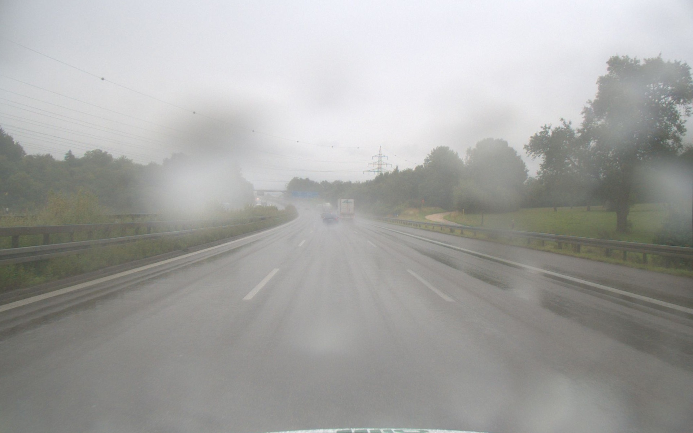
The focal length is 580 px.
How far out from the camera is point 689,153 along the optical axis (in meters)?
21.1

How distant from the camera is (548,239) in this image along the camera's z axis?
27.5 m

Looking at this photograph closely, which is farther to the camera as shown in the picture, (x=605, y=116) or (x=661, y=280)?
(x=605, y=116)

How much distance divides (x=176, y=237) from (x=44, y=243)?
858 cm

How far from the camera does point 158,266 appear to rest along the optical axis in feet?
55.9

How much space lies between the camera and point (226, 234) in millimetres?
33592

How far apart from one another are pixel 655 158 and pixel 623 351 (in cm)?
5275

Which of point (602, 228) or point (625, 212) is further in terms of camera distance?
point (625, 212)

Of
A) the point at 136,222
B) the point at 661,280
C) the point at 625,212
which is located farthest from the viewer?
the point at 625,212

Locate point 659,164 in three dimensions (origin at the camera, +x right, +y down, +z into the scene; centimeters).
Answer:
(2784, -418, 5276)

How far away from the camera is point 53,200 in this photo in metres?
18.5

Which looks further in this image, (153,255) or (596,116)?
(596,116)

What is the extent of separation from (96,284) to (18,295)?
174cm

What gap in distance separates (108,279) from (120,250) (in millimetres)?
3569

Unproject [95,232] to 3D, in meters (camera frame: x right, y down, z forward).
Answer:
(-7.02, 0.50, 15.96)

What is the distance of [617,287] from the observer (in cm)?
1298

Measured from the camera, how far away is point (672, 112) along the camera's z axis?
2171 inches

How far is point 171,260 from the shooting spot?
18645 millimetres

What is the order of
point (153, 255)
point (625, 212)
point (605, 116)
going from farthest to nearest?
point (625, 212) → point (605, 116) → point (153, 255)

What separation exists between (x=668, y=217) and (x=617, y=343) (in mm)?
16520

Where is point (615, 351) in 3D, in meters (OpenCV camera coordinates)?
(3.02, 1.52, 6.69)

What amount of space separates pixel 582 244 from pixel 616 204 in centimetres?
4073

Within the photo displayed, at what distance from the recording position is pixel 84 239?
15.4 m
